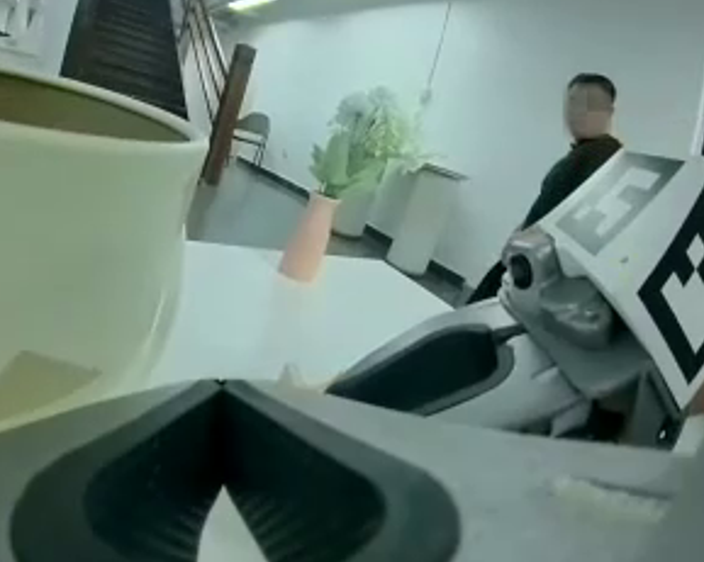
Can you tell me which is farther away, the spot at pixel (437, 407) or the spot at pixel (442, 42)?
the spot at pixel (442, 42)
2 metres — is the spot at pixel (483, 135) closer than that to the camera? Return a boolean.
false
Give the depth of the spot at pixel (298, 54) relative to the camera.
3.56 metres
